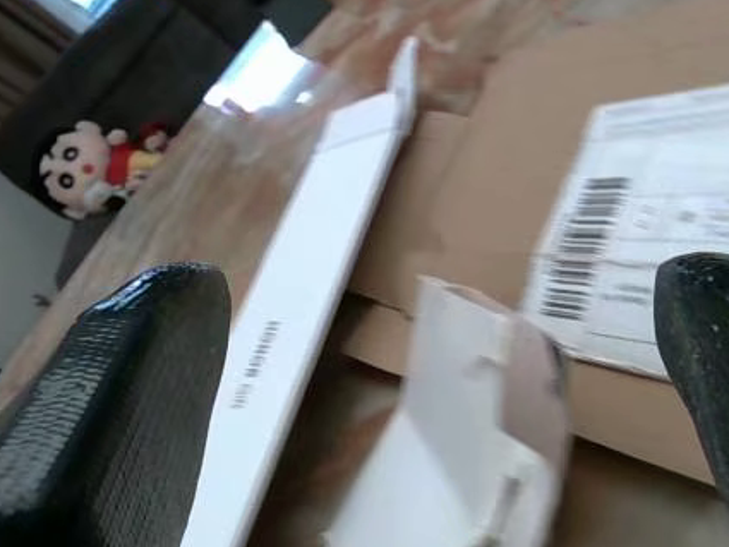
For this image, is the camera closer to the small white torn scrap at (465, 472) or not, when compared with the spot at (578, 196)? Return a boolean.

true

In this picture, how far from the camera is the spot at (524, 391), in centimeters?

16.2 cm

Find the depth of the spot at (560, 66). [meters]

0.277 m

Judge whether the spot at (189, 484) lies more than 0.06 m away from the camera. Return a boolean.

true

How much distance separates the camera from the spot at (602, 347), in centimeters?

19.5 cm

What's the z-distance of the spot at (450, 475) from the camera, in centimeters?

19.1 cm

